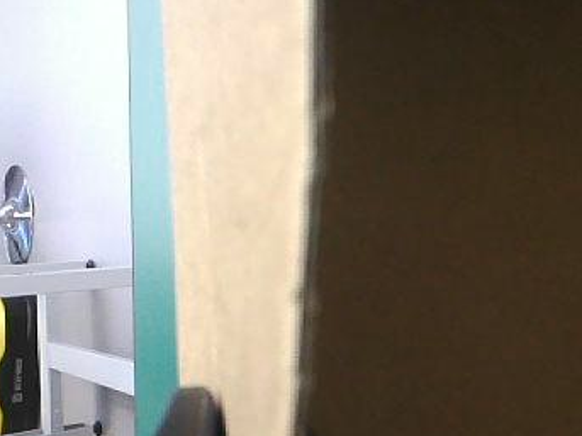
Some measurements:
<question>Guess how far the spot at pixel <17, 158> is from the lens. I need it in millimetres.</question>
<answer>2760</answer>
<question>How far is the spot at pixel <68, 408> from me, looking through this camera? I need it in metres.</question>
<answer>2.501</answer>
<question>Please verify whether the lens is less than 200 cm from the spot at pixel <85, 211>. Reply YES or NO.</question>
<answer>NO.</answer>
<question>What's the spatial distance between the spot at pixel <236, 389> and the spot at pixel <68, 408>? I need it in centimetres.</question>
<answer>255.4</answer>
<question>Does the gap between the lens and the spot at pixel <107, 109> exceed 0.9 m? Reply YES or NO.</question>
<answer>YES.</answer>
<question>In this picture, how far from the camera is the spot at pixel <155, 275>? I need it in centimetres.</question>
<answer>50.8</answer>
